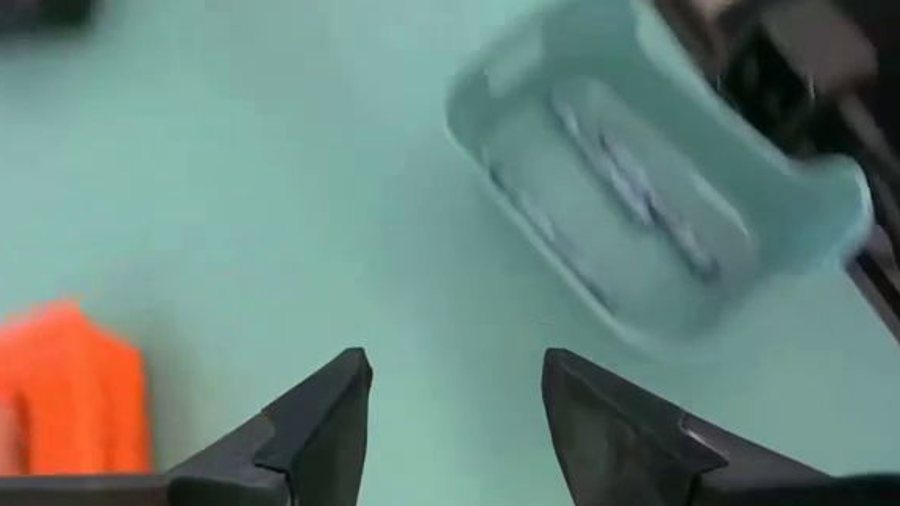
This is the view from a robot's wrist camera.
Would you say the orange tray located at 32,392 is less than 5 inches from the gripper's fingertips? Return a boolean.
False
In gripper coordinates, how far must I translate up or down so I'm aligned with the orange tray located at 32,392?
Down: 4.3 inches
